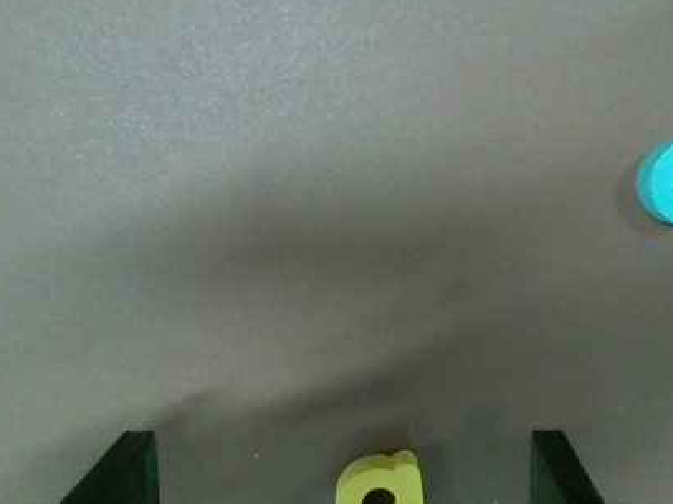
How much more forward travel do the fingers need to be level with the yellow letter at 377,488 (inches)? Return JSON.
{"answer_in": 0.7}
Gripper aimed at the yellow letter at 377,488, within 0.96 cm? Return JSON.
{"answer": false}
